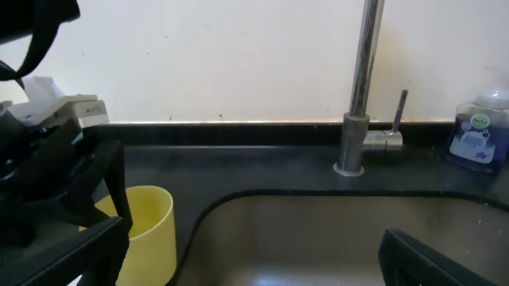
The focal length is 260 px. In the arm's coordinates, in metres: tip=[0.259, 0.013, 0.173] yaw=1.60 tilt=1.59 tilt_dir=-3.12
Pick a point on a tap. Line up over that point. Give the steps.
Tap: pixel (359, 94)
Where the gripper would land: below the image
Error right in the image ≈ 0.151 m
Error up in the image ≈ 0.310 m
Image right, in the arm's axes = (cos(yaw), sin(yaw)) = (cos(1.60), sin(1.60)) = (-0.029, 1.000)
Image up, in the arm's axes = (-sin(yaw), cos(yaw)) = (-1.000, -0.029)
Move = error right × image right + error up × image up = 0.151 × (-0.029, 1.000) + 0.310 × (-1.000, -0.029) = (-0.314, 0.142) m
Target = tip + move = (0.259, 0.013) + (-0.314, 0.142) = (-0.055, 0.155) m
Length of the move = √((-0.314)² + 0.142²) = 0.345 m
Lined up to begin with (within 0.02 m)? 0.345 ≥ 0.02, so no
